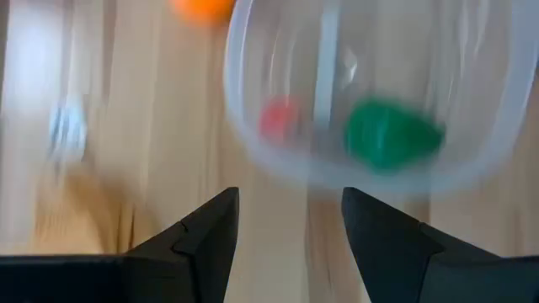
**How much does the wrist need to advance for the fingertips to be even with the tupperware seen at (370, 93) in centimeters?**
10.5 cm.

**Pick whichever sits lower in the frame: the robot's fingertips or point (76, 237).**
Point (76, 237).

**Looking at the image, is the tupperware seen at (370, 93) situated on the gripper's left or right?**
Right.

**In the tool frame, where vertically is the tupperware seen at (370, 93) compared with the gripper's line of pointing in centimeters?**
3.0 cm up.

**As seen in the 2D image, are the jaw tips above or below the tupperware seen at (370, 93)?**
Below.

